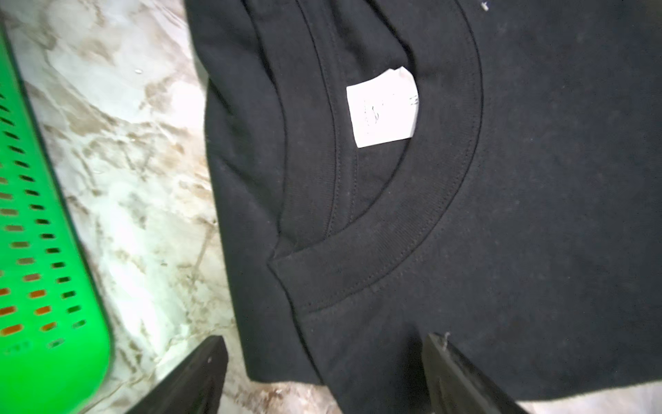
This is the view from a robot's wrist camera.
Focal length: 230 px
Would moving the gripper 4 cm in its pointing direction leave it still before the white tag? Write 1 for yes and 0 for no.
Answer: 1
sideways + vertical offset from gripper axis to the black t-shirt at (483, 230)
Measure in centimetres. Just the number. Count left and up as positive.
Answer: -7.2, +3.3
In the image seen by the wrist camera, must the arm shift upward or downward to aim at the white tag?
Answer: up
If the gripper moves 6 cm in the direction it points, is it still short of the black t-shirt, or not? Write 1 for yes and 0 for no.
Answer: 0
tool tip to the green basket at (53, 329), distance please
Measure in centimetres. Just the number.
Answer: 12.8
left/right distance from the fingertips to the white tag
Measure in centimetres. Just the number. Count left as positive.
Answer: -2.8
